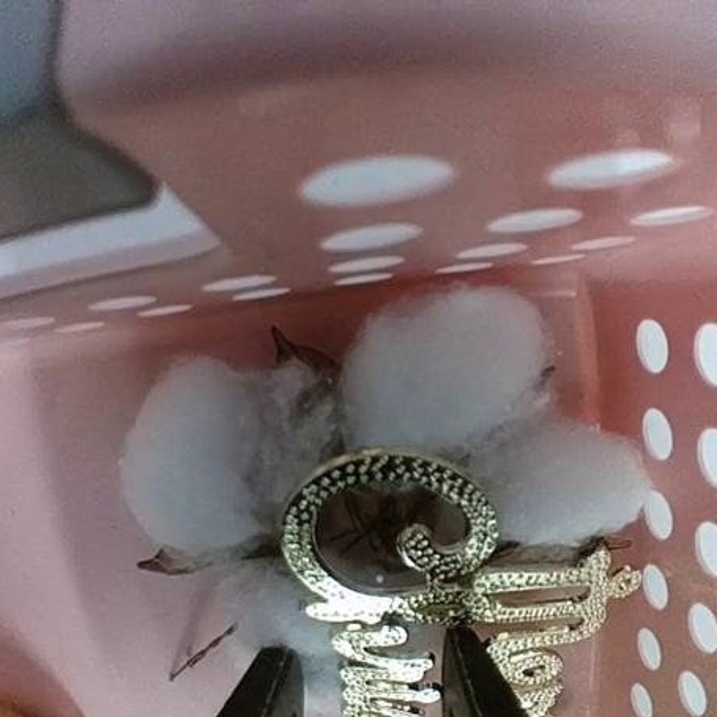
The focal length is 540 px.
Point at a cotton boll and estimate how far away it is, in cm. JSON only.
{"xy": [442, 366], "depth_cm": 7.7}
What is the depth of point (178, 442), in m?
0.080
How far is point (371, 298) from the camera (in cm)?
9.1
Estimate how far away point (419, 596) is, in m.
0.083
